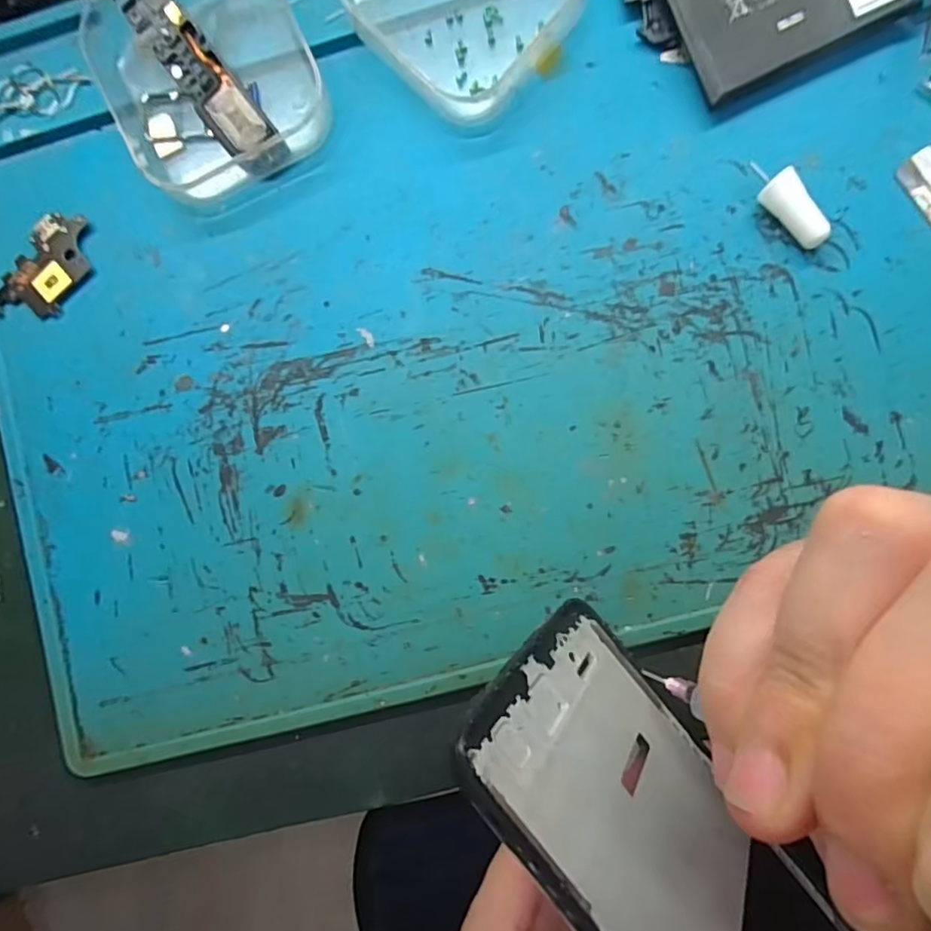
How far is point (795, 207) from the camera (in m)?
0.17
